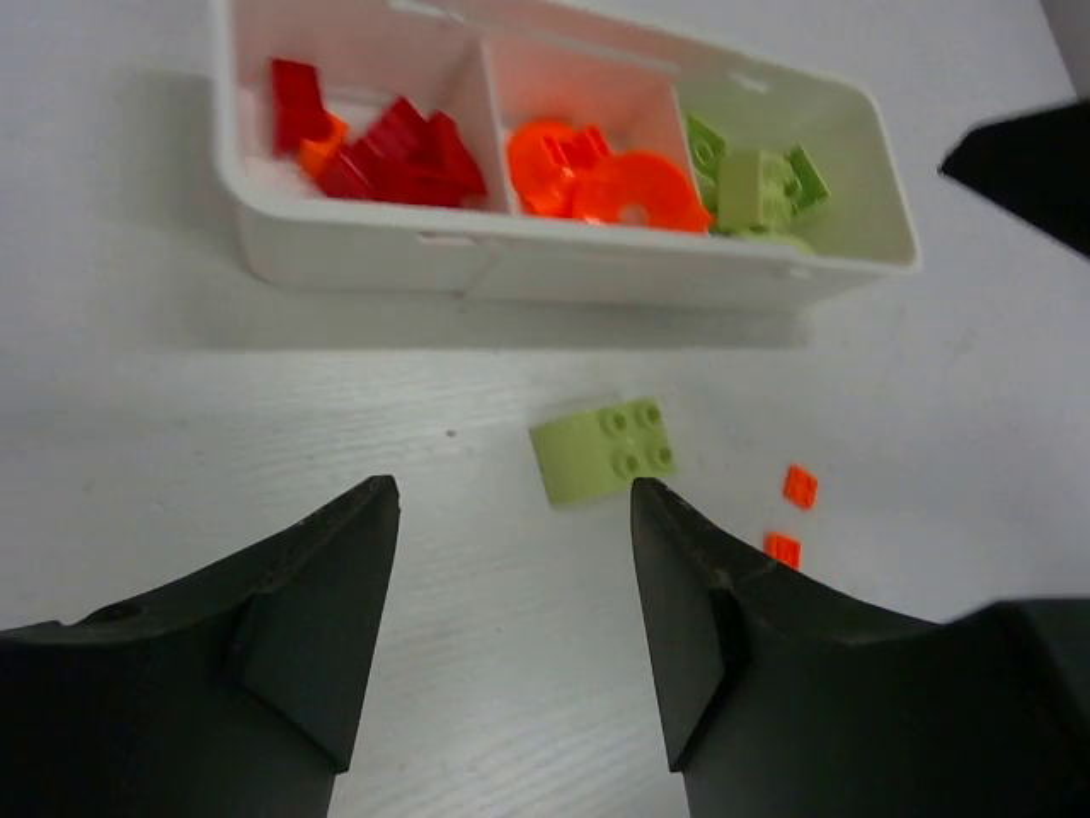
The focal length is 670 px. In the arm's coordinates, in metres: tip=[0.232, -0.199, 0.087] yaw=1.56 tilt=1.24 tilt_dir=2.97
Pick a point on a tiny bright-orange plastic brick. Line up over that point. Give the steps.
Tiny bright-orange plastic brick: at (785, 544)
Going straight down, the gripper lands at: (421, 540)
Error right in the picture ≈ 0.165 m
Error up in the picture ≈ 0.007 m
Picture right, in the arm's axes = (cos(yaw), sin(yaw)) = (cos(1.56), sin(1.56)) = (0.011, 1.000)
Picture up, in the arm's axes = (-sin(yaw), cos(yaw)) = (-1.000, 0.011)
Move = error right × picture right + error up × picture up = 0.165 × (0.011, 1.000) + 0.007 × (-1.000, 0.011) = (-0.005, 0.165) m
New position = tip + move = (0.232, -0.199) + (-0.005, 0.165) = (0.227, -0.034) m
Distance to move = √((-0.005)² + 0.165²) = 0.165 m
Lined up to begin with (within 0.02 m)? 0.165 ≥ 0.02, so no
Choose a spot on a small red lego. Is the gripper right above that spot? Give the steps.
Small red lego: at (300, 118)
Going straight down, the gripper lands at: (421, 540)
Error right in the picture ≈ -0.055 m
Error up in the picture ≈ 0.133 m
Picture right, in the arm's axes = (cos(yaw), sin(yaw)) = (cos(1.56), sin(1.56)) = (0.011, 1.000)
Picture up, in the arm's axes = (-sin(yaw), cos(yaw)) = (-1.000, 0.011)
Move = error right × picture right + error up × picture up = -0.055 × (0.011, 1.000) + 0.133 × (-1.000, 0.011) = (-0.134, -0.054) m
New position = tip + move = (0.232, -0.199) + (-0.134, -0.054) = (0.098, -0.253) m
Distance to move = √((-0.134)² + (-0.054)²) = 0.144 m
Lined up (within 0.02 m)? 0.144 ≥ 0.02, so no
